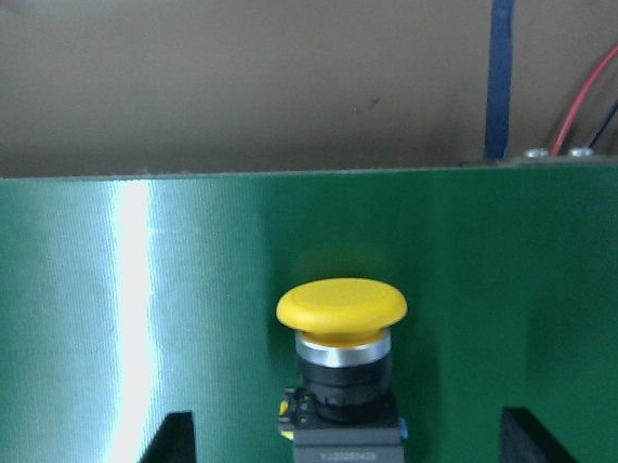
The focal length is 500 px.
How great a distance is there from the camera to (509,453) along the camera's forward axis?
0.455 feet

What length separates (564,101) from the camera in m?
0.23

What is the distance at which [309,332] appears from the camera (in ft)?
0.52

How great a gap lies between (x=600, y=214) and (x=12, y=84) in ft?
0.85

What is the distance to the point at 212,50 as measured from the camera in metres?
0.23

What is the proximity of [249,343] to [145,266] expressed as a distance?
0.05 metres

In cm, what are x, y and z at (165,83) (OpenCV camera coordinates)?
(-6.8, -7.0, 23.8)

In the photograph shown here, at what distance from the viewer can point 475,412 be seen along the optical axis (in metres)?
0.17

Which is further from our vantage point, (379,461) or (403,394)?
(403,394)

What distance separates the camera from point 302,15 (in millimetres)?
231

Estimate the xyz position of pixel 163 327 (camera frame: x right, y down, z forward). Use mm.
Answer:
(-52, 35, 181)

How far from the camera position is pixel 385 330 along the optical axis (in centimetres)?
15.8

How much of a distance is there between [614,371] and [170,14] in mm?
233

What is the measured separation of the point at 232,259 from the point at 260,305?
1.9cm

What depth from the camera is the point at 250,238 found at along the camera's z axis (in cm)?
17.5

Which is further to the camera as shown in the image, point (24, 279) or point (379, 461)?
point (24, 279)

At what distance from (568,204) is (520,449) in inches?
3.15

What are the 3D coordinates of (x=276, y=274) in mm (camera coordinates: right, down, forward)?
(-11, 15, 176)

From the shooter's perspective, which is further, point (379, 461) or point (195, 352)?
point (195, 352)

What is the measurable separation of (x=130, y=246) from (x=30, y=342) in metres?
0.05

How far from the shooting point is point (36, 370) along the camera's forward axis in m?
0.19
